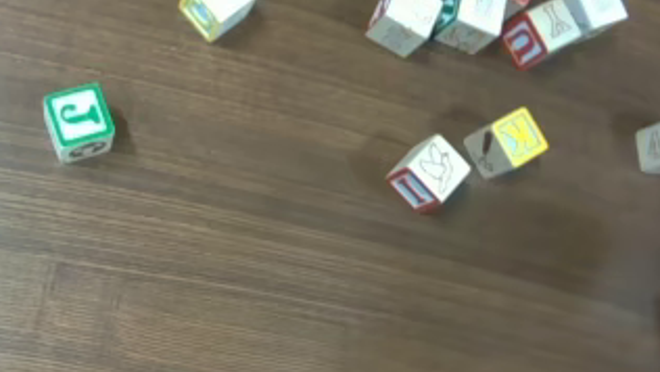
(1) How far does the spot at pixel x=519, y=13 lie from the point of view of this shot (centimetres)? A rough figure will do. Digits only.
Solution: 47
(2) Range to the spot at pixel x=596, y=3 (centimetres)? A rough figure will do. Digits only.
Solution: 48
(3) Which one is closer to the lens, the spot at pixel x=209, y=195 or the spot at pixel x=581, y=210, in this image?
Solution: spot at pixel x=209, y=195
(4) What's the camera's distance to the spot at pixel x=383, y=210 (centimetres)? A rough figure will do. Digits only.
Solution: 42
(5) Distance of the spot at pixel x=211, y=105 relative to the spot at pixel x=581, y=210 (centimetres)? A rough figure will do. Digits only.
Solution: 25
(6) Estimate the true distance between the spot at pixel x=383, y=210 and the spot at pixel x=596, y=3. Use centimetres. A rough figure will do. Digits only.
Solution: 20
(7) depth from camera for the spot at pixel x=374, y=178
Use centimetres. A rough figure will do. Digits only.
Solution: 43
